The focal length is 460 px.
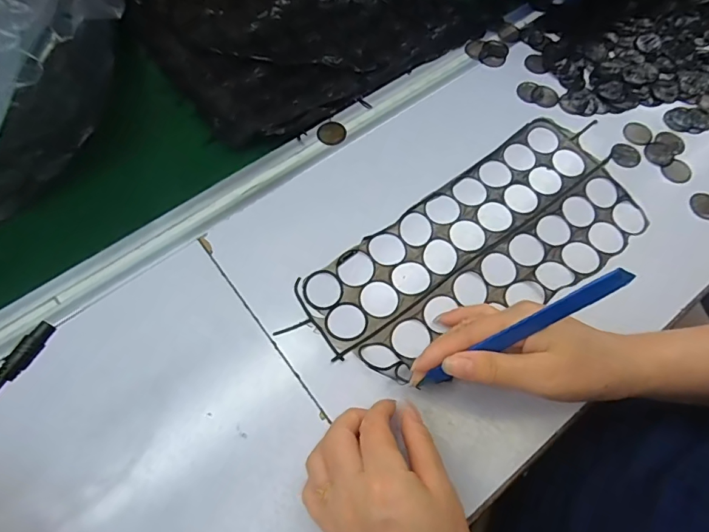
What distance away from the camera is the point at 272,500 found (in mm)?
313

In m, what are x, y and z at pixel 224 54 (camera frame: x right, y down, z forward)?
(-0.135, -0.221, 0.476)

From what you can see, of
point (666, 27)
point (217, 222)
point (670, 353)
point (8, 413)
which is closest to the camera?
point (670, 353)

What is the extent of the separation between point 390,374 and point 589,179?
0.267 meters

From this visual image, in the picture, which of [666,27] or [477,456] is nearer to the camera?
[477,456]

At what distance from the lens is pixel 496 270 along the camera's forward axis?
0.388 meters

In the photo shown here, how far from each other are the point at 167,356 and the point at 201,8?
1.256 feet

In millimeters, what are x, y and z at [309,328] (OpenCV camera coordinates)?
(-36, 50, 363)

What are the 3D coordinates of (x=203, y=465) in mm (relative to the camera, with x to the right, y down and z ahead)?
(-106, 140, 319)

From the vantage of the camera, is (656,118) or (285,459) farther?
(656,118)

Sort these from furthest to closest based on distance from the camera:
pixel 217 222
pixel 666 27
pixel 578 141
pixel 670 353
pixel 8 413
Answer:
pixel 666 27 → pixel 578 141 → pixel 217 222 → pixel 8 413 → pixel 670 353

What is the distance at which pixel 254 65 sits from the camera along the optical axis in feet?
1.544

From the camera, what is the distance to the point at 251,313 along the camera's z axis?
0.367 metres

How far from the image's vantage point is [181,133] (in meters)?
0.450

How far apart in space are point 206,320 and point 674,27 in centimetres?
58.0

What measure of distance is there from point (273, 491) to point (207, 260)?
0.187 m

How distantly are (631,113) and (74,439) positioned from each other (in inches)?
22.39

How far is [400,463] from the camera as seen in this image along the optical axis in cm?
26.6

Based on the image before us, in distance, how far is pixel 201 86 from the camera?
456mm

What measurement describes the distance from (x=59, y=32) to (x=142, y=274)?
0.189m

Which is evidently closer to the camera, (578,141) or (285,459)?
(285,459)

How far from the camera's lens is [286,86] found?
45.4cm

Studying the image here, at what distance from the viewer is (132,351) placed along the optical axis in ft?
1.145
